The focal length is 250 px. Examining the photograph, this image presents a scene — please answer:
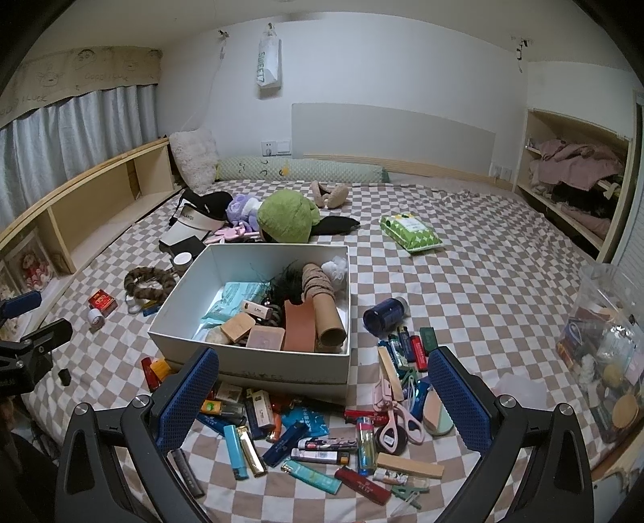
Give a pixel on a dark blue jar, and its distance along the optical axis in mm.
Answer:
(384,318), 440 mm

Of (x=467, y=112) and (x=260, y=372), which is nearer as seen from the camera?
(x=260, y=372)

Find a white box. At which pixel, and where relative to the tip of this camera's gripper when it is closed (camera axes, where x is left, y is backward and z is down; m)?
(282,362), offset (0.055, -0.174, 0.074)

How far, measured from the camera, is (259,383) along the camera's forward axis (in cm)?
33.5

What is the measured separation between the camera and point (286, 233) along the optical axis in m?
0.637

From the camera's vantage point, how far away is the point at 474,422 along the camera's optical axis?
6.5 cm

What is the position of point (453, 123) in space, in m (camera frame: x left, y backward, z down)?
(-0.705, -1.036, -0.840)

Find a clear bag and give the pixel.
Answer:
[608, 358]

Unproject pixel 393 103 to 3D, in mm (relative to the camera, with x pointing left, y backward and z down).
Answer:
(-354, -1026, -894)

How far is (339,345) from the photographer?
373mm

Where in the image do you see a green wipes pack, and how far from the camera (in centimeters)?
(411, 233), 66.8 centimeters

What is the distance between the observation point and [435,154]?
1172 mm

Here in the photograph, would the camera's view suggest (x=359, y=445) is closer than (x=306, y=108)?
Yes

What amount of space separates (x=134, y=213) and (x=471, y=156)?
1784 mm

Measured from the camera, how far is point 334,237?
0.749m

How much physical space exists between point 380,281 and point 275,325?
29.0cm

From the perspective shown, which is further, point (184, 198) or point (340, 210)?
point (340, 210)

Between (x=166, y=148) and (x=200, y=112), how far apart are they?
0.383 meters

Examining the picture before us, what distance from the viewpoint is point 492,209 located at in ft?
3.157

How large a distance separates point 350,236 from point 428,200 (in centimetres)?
51.2

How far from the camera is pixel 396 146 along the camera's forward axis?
1.172 metres
